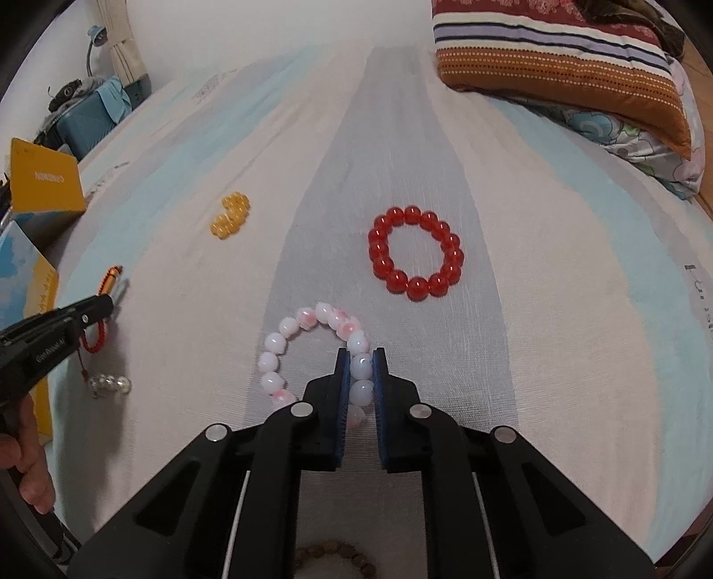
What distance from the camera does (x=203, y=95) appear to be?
1.915ft

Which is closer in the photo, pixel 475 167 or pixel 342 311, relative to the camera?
pixel 342 311

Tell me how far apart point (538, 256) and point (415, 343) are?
0.128 meters

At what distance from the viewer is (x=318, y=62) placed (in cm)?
61.0

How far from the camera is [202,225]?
215 mm

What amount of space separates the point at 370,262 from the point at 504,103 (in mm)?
578

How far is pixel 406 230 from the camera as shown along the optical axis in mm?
202

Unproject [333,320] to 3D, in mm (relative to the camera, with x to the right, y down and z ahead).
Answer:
(-17, 17, 153)

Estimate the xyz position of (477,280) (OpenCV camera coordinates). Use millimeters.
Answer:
(76, -6, 174)

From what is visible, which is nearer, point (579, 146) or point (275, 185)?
point (275, 185)

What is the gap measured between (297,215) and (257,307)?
0.088 m

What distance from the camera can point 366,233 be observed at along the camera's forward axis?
0.200 meters

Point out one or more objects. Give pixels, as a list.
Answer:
- brown wooden bead strand (334, 549)
- red bead bracelet (417, 252)
- pink-and-white bead bracelet (308, 352)

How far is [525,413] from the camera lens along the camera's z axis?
124mm

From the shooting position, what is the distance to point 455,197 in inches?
8.91

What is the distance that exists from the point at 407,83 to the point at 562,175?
424mm

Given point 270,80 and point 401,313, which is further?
point 270,80

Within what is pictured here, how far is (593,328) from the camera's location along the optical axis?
0.481ft
